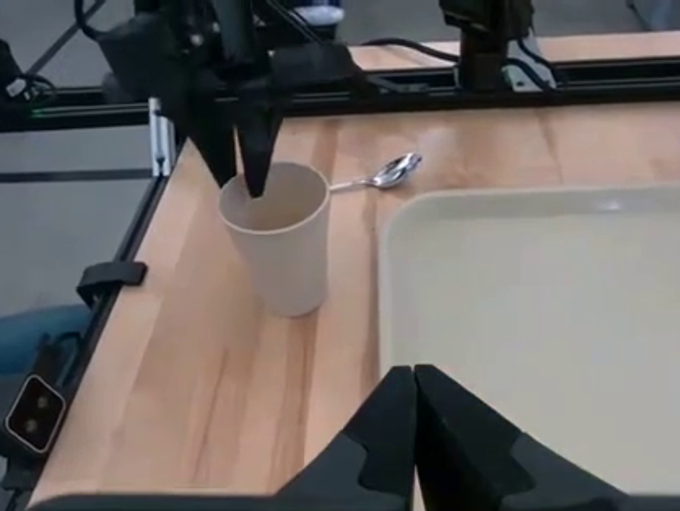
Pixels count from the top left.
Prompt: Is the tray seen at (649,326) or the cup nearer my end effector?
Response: The cup.

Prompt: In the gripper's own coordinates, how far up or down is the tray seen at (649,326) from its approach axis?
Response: Down: 105 mm.

